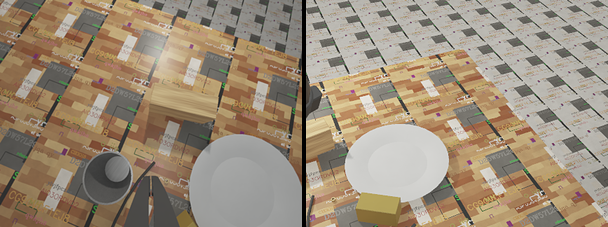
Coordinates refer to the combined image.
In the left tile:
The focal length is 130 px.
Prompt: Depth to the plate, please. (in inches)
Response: 12.7

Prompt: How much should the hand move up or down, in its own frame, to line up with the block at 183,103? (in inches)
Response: up 1.3

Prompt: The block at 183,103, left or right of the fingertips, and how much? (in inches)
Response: right 2.9

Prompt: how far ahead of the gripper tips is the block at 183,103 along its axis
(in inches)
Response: 6.8

